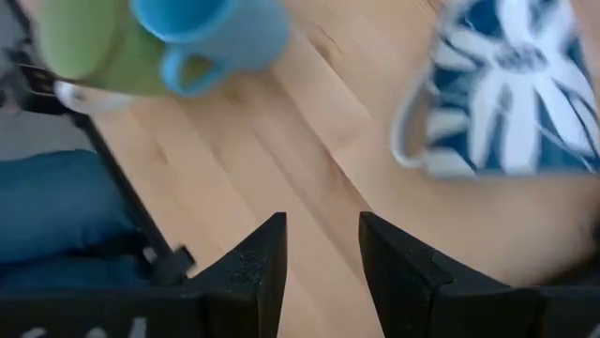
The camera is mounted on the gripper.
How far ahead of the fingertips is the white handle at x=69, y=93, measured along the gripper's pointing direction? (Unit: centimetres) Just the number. 25.3
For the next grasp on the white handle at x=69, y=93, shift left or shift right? left
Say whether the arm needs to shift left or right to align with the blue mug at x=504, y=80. right
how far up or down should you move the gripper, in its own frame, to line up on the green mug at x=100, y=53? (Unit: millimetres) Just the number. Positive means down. -60
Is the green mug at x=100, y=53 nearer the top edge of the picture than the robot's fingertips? yes
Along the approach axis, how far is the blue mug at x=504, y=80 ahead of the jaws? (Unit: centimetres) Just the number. 6.1
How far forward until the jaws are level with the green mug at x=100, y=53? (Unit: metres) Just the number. 0.127
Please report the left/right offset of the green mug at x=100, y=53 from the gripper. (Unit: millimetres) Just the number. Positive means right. -147
